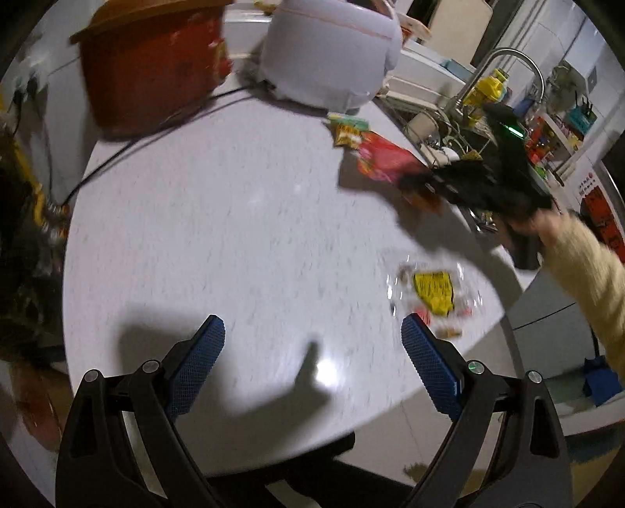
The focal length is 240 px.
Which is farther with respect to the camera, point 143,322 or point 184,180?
point 184,180

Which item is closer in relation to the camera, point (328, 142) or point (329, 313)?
point (329, 313)

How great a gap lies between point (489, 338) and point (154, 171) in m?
1.675

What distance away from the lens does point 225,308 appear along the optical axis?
0.567ft

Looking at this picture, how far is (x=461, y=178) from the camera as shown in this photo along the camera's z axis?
188 mm

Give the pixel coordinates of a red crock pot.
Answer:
(152, 67)

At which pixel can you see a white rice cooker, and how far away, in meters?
(332,47), 0.223 meters

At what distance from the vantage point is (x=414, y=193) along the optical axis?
23.6cm

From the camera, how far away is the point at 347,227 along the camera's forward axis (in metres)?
0.240

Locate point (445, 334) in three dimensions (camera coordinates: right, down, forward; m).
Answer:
(0.134, 0.081, 0.211)

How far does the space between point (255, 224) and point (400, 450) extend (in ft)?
3.750

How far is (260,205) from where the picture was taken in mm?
226

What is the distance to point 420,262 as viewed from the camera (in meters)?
0.246

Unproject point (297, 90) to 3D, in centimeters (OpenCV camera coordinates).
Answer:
(-2.4, -23.4, 28.8)

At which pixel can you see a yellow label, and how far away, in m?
(434, 293), 0.229 m

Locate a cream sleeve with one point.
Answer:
(582,258)

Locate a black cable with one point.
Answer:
[156, 129]

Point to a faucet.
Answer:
(480,70)

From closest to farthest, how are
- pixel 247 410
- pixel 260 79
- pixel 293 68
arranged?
pixel 247 410
pixel 293 68
pixel 260 79

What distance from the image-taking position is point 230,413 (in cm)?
13.6

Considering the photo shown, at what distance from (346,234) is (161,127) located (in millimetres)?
282

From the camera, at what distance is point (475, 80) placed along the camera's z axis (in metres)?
0.421

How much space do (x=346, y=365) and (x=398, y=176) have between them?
0.634 feet
